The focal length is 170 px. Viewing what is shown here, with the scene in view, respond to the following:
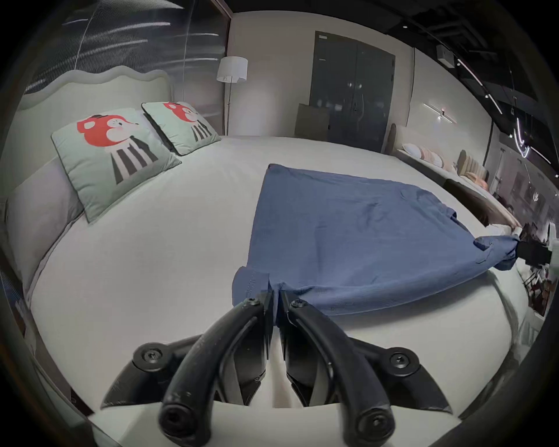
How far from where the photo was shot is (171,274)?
0.600ft

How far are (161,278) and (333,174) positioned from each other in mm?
491

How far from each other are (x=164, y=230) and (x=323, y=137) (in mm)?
1882

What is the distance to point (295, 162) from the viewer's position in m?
0.58

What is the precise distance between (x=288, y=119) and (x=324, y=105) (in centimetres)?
63.7

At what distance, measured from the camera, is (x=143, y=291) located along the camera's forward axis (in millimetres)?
156

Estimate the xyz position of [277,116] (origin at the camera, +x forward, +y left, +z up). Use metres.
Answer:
(2.273, 0.035, 1.696)

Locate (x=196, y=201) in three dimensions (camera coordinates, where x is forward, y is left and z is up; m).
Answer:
(0.327, 0.181, 0.047)

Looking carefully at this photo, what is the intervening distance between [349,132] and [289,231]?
2.92 meters

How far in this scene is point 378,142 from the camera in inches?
96.96

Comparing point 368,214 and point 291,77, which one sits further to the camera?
point 291,77

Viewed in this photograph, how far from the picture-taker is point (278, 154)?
2.200ft

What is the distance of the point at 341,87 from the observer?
1947 millimetres

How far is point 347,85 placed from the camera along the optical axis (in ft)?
6.29

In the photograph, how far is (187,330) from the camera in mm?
131

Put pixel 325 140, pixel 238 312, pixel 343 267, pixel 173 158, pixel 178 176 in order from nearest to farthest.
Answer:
pixel 238 312 < pixel 343 267 < pixel 178 176 < pixel 173 158 < pixel 325 140

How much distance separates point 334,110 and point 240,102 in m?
1.51

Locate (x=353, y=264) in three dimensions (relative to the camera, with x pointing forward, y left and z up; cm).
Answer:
(21.0, -10.2, -5.7)

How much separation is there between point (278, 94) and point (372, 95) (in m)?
1.60

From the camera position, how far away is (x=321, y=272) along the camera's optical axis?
196 mm

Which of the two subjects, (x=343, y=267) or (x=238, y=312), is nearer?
(x=238, y=312)

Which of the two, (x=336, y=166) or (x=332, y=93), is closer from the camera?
(x=336, y=166)

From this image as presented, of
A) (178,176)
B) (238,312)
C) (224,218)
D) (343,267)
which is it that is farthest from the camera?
(178,176)
